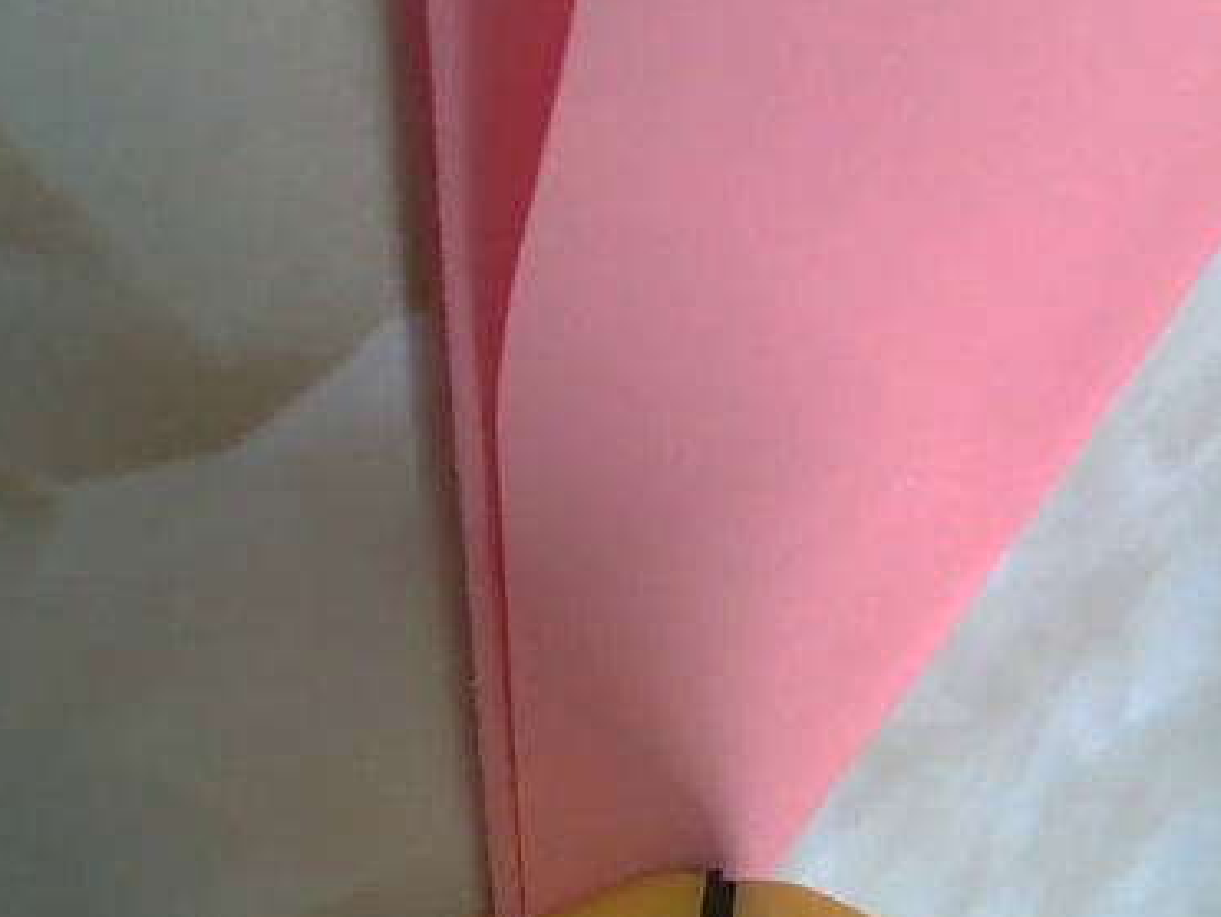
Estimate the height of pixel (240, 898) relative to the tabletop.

0.0 centimeters.

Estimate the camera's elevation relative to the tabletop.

5.6 centimeters.

